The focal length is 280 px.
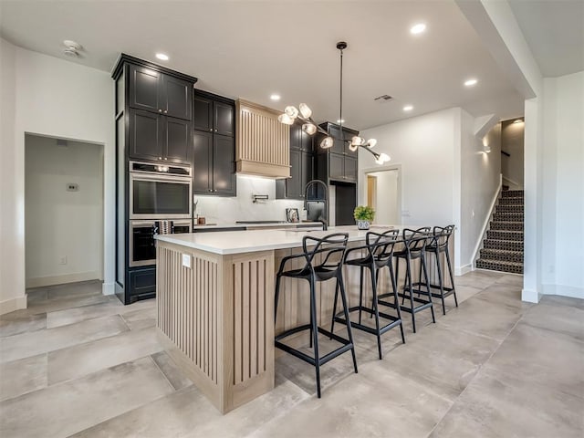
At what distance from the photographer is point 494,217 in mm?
6926

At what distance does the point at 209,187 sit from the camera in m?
4.68

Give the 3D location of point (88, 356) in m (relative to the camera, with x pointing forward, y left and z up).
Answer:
(2.26, 1.63, -1.10)

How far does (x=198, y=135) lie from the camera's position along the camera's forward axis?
4.50 m

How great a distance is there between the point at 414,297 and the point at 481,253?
3.42 metres

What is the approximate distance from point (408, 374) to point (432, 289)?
7.57 ft

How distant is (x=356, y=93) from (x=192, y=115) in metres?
2.58

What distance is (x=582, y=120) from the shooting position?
3.90 m

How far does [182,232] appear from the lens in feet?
13.1

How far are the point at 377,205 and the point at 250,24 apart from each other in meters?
6.51

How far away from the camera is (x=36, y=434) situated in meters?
1.46

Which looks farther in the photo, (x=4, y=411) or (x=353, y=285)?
(x=353, y=285)

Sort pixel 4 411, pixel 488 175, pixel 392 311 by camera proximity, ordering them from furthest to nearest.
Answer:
pixel 488 175 > pixel 392 311 > pixel 4 411

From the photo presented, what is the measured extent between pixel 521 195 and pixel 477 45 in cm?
581

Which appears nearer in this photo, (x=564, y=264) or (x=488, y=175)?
(x=564, y=264)

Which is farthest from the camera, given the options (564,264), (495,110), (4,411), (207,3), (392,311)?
(495,110)

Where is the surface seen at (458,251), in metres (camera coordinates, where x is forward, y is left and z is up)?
(5.29, -3.11, -0.60)

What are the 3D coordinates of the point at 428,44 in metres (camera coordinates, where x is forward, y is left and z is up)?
(3.21, -1.55, 1.98)

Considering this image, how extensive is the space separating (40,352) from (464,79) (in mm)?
5784

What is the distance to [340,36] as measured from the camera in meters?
3.07

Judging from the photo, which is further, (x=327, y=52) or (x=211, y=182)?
(x=211, y=182)

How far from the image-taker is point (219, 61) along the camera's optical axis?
3637 mm

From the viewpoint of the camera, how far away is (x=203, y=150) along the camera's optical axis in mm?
4578
